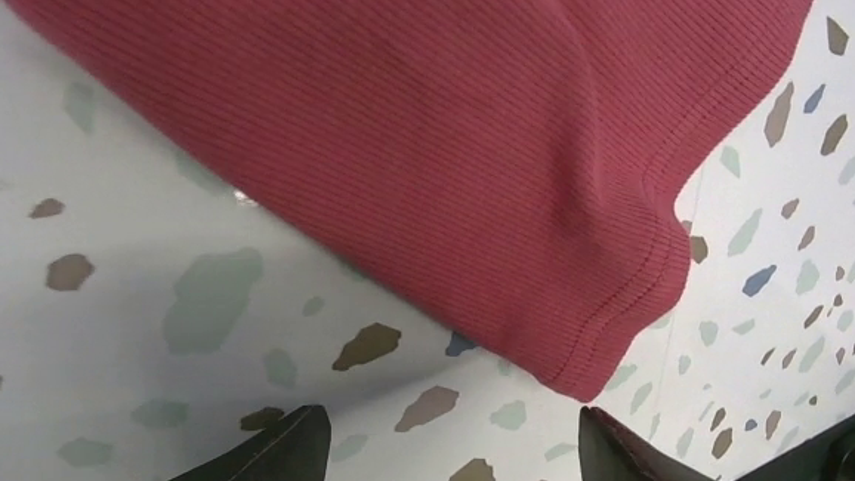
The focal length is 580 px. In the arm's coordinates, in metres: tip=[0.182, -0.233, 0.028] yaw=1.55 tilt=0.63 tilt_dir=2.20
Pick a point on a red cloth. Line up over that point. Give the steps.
Red cloth: pixel (488, 130)
Going straight down, the gripper lands at: (418, 379)
Error right in the image: about 0.021 m
Error up in the image: about 0.067 m
Image right, in the arm's axes = (cos(yaw), sin(yaw)) = (cos(1.55), sin(1.55)) = (0.021, 1.000)
Image up, in the arm's axes = (-sin(yaw), cos(yaw)) = (-1.000, 0.021)
Move = error right * image right + error up * image up = 0.021 * (0.021, 1.000) + 0.067 * (-1.000, 0.021) = (-0.067, 0.022) m
Goal = tip + move = (0.182, -0.233) + (-0.067, 0.022) = (0.115, -0.211) m
Distance to move = sqrt((-0.067)^2 + 0.022^2) = 0.071 m
Lined up before the move (within 0.02 m)? 0.071 >= 0.02, so no
